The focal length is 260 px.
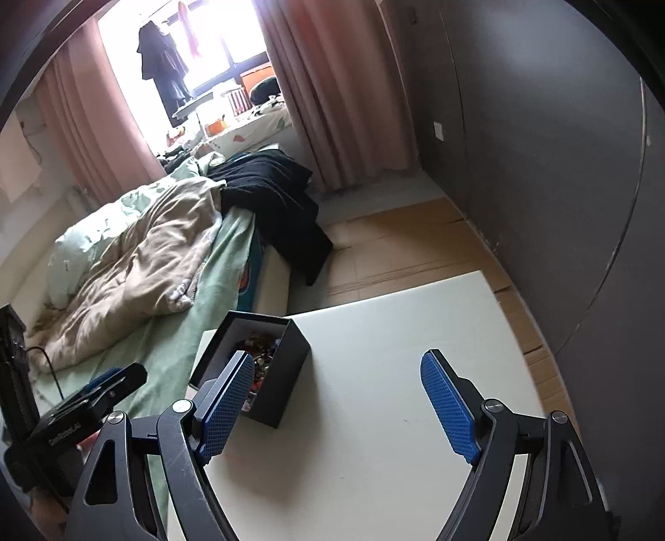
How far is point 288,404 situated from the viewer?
0.273 metres

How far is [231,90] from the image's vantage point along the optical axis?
1.559 m

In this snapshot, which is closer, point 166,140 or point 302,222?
point 302,222

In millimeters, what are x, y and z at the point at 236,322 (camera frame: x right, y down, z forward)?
(-136, 49, 328)

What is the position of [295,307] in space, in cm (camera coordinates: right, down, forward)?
(-16.8, 8.8, 103.4)

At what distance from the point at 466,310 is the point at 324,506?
270 mm

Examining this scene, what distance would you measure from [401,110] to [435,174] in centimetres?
44.3

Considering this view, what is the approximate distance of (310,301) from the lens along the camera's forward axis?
103.3 cm

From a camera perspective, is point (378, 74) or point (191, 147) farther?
point (191, 147)

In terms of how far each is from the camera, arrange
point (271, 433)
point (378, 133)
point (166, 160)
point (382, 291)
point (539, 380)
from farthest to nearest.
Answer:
1. point (166, 160)
2. point (378, 133)
3. point (382, 291)
4. point (539, 380)
5. point (271, 433)

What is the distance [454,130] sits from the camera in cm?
86.6

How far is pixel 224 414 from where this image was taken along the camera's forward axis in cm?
8.0

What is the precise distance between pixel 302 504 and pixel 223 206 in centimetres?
79.8

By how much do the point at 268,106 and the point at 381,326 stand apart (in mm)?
1608

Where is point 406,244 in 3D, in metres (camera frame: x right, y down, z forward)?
(0.308, -0.183, 1.086)

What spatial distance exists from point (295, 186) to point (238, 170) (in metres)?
0.272

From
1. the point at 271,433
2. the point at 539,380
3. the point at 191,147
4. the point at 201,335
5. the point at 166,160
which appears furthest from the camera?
the point at 191,147

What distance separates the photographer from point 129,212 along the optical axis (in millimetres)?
1039

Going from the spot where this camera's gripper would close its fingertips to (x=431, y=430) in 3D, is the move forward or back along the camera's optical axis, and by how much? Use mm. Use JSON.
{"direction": "forward", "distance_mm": 78}

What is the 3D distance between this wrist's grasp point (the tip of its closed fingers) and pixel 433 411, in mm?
158

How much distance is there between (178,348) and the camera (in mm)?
388

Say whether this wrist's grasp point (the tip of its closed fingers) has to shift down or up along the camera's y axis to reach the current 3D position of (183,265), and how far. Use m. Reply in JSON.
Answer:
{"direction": "up", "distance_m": 0.087}

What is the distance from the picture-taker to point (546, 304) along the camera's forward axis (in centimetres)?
57.3

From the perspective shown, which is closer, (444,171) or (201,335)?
(201,335)

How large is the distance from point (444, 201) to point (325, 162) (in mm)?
736

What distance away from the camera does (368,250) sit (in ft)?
3.733

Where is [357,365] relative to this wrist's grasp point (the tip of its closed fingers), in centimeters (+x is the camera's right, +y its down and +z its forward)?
(2.3, 5.4, 15.6)
